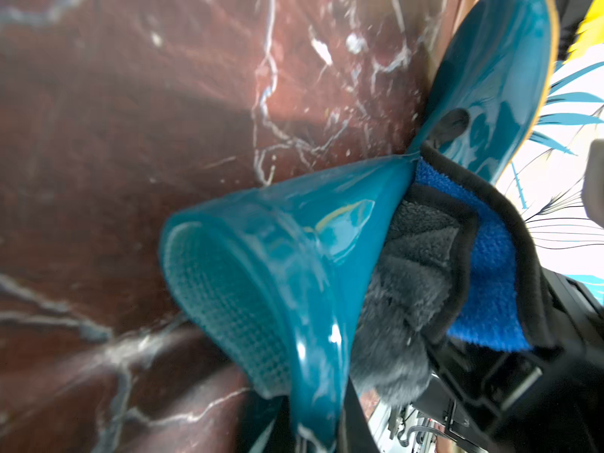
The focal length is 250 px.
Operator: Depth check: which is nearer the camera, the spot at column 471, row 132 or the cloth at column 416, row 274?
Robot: The cloth at column 416, row 274 sits closer.
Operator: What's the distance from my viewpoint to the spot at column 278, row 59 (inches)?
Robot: I'd estimate 3.5 inches.
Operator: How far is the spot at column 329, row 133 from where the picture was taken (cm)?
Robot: 12.0 centimetres from the camera.
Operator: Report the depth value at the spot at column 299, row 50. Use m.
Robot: 0.095 metres or so.
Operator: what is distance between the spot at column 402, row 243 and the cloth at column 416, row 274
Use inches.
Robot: They're about 0.8 inches apart.
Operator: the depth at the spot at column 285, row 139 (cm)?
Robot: Approximately 9.9 centimetres.
